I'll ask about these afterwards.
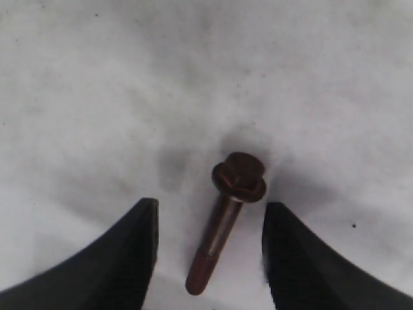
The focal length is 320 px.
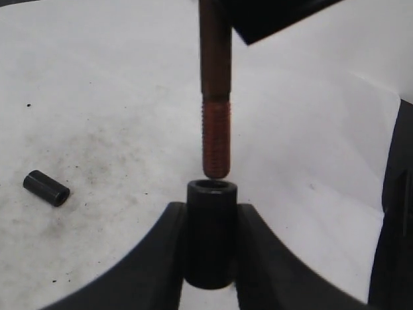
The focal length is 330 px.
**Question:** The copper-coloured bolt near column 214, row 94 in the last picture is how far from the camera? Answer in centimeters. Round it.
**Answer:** 10

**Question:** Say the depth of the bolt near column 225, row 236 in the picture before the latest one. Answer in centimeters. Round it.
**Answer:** 13

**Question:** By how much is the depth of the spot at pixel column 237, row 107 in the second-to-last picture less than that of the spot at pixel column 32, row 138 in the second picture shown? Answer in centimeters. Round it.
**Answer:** 21

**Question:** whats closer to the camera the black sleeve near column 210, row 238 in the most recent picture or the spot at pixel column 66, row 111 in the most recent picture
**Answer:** black sleeve near column 210, row 238 in the most recent picture

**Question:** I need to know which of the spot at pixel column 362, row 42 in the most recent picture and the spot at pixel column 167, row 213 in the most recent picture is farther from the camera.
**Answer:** spot at pixel column 362, row 42 in the most recent picture

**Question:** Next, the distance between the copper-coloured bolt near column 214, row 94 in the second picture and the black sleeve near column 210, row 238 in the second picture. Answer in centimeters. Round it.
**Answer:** 5

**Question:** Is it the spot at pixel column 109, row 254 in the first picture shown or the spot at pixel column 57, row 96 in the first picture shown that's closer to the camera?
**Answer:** spot at pixel column 109, row 254 in the first picture shown

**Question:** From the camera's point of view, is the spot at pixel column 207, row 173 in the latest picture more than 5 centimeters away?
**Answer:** Yes.

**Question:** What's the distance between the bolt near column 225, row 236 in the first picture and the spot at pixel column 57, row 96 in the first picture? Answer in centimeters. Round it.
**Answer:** 9

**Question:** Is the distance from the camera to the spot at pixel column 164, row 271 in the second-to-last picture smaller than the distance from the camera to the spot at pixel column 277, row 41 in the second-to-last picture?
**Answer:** No.

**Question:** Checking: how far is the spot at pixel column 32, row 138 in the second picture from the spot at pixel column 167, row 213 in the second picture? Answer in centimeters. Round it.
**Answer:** 27

